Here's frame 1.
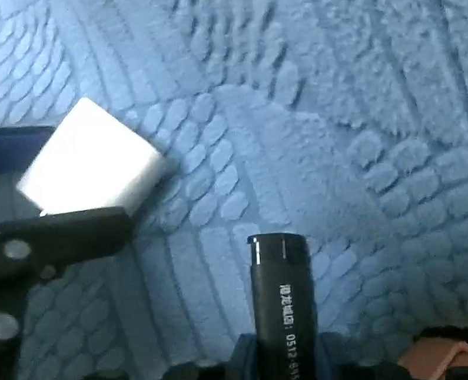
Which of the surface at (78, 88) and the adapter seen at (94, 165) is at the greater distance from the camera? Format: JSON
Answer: {"value": "surface at (78, 88)"}
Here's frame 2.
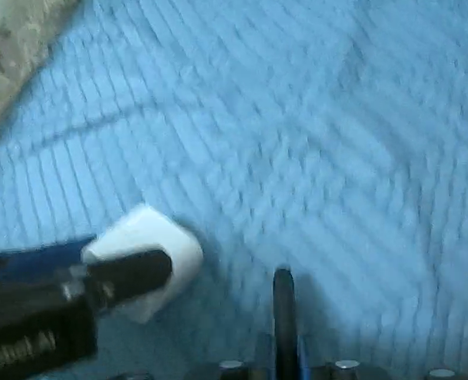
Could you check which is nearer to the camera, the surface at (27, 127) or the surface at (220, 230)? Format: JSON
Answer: {"value": "surface at (220, 230)"}
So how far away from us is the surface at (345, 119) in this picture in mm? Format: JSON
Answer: {"value_mm": 236}
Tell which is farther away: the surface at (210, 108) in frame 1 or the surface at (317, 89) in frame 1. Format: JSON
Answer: {"value": "surface at (210, 108) in frame 1"}
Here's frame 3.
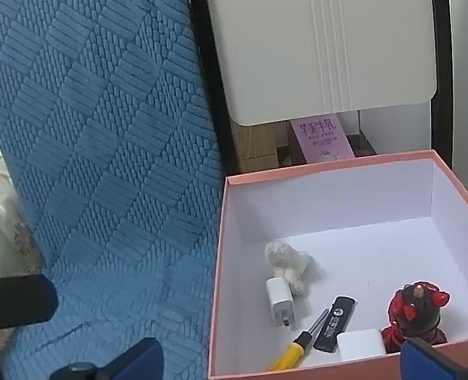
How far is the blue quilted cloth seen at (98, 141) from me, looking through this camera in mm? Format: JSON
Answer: {"value_mm": 625}
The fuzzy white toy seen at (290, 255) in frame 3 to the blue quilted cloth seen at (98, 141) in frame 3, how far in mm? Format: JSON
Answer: {"value_mm": 328}
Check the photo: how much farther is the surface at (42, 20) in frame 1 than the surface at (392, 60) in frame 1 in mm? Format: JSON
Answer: {"value_mm": 75}
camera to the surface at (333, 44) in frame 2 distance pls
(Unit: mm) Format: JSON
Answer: {"value_mm": 264}
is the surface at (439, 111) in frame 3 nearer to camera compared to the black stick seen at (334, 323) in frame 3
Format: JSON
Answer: {"value": false}
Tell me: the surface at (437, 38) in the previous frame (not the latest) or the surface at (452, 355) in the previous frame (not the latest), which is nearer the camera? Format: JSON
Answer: {"value": "surface at (452, 355) in the previous frame (not the latest)"}
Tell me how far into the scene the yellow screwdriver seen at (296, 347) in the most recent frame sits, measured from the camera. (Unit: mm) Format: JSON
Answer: {"value_mm": 456}
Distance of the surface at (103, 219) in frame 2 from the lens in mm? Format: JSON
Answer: {"value_mm": 250}
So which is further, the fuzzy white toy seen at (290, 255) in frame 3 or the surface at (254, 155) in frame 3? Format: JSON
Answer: {"value": "surface at (254, 155) in frame 3"}
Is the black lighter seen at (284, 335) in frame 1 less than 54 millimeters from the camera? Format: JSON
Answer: {"value": false}
